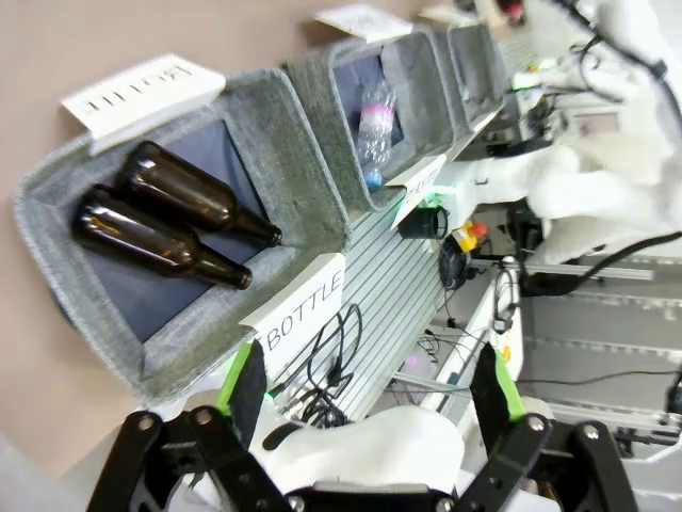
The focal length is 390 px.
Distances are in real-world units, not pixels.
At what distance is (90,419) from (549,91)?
6.834ft

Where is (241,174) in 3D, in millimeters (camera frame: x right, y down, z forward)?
(-118, -103, 439)

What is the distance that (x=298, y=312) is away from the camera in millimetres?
400

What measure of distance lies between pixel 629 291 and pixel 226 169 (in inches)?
138.25

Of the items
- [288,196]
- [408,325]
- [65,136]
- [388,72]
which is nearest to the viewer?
[65,136]

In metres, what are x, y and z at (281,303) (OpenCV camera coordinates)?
(-0.058, 0.041, 0.373)

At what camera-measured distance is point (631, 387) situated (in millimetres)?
2240

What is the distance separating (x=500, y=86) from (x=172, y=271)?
874 mm

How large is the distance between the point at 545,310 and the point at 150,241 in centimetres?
344.1

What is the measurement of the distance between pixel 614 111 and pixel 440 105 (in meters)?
2.32

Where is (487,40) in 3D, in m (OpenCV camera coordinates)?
(0.355, -0.537, 0.784)

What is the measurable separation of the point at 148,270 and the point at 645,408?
3180 millimetres

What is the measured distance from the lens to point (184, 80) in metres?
0.31

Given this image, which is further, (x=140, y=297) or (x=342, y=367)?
(x=342, y=367)

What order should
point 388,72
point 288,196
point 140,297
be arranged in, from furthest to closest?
1. point 388,72
2. point 288,196
3. point 140,297

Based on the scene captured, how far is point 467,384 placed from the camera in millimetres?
1040

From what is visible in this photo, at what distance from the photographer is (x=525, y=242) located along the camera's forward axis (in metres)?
2.44

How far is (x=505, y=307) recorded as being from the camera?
49.40 inches

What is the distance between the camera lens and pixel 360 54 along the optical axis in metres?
0.57

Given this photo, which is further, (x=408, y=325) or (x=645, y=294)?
(x=645, y=294)

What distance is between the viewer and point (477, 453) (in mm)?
1002

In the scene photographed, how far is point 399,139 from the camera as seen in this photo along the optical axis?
67.4 centimetres

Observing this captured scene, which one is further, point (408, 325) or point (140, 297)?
point (408, 325)
